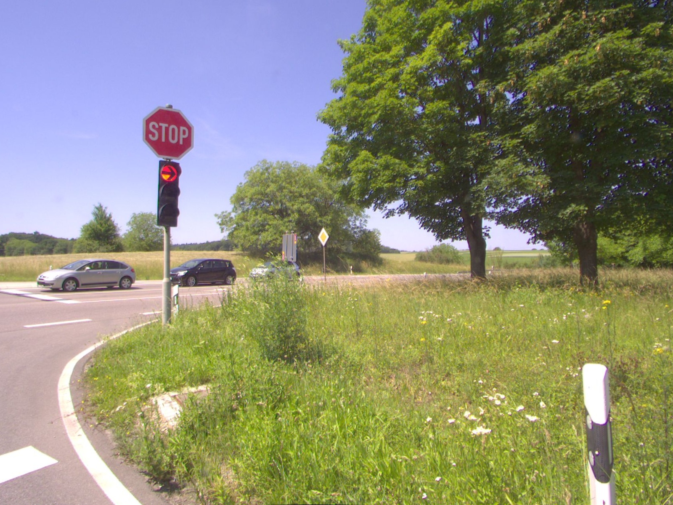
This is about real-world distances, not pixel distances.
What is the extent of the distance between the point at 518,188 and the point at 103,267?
59.5 ft

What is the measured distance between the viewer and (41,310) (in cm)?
1190

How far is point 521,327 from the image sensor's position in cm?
637

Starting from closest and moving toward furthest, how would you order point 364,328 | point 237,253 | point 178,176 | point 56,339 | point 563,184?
point 364,328 → point 178,176 → point 56,339 → point 563,184 → point 237,253

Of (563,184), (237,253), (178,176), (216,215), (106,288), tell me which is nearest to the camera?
(178,176)

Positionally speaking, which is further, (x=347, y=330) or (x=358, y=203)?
(x=358, y=203)

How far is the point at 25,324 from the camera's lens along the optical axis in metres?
9.44

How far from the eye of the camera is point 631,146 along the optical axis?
35.8 feet

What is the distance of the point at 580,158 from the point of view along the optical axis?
14.4m

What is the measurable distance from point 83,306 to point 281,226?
113 ft

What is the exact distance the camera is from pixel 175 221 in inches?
290

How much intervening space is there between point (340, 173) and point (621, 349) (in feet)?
37.6

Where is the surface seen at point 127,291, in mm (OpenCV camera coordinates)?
(-9766, 1747, 18696)

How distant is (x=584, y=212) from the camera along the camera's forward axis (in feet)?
36.6

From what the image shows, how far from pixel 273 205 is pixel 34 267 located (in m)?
24.8

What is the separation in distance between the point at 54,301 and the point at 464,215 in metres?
15.2

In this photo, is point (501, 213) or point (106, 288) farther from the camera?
point (106, 288)

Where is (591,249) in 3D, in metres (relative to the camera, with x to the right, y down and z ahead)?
(8.49, -0.09, 14.32)

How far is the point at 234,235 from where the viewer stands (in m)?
47.2

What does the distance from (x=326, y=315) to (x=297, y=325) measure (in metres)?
2.68

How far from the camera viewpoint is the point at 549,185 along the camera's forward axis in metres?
11.6

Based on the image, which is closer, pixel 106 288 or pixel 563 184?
pixel 563 184

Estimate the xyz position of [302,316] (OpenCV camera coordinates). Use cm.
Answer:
(-45, 80, 536)
